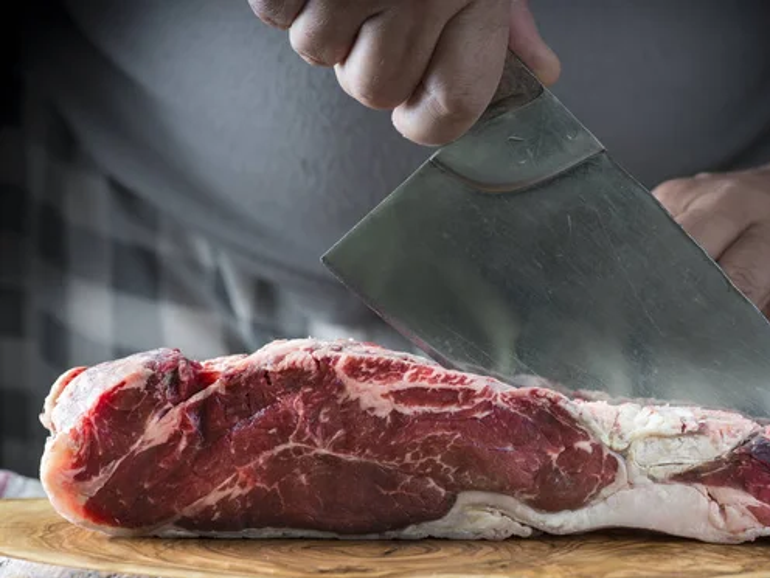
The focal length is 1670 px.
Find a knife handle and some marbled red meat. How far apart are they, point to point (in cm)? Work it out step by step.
Knife handle: at (513, 89), depth ~ 60.5 cm
Marbled red meat: at (409, 457), depth ~ 54.6 cm
Difference across the image ~ 13.3 cm
Depth difference = 60.5 - 54.6 = 5.9 cm
Straight-line distance = sqrt(difference across the image**2 + depth difference**2) = sqrt(13.3**2 + 5.9**2) = 14.5 cm
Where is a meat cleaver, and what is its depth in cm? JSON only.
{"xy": [568, 278], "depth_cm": 60.5}
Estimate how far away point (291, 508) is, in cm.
54.6
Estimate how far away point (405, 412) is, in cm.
54.9
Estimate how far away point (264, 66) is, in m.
0.85
